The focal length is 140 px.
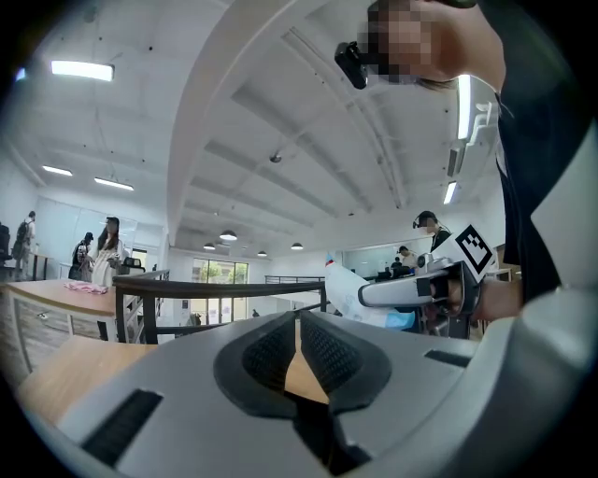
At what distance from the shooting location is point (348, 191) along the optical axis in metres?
4.194

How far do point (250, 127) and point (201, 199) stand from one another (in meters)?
3.387

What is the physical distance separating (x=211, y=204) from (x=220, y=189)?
3.483 ft

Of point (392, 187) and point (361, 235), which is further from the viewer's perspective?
point (361, 235)

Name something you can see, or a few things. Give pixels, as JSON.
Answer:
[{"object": "packet", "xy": [350, 288]}]

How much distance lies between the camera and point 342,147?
279.8 cm

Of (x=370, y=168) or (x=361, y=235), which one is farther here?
(x=361, y=235)

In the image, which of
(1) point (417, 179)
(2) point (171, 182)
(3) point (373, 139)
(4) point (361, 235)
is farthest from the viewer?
(4) point (361, 235)

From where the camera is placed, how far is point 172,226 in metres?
3.447

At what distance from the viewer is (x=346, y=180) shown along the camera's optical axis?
3977 millimetres

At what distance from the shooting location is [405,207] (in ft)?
15.343

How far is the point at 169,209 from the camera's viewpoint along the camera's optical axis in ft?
7.754

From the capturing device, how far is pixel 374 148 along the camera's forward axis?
2.430 meters

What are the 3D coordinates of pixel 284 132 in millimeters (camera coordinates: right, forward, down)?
(-264, 2305, -2067)

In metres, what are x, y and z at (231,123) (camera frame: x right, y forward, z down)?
(-1.336, 2.185, -2.327)

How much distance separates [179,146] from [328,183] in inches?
154.77

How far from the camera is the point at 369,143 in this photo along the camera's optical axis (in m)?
2.300

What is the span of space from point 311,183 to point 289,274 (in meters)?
4.722
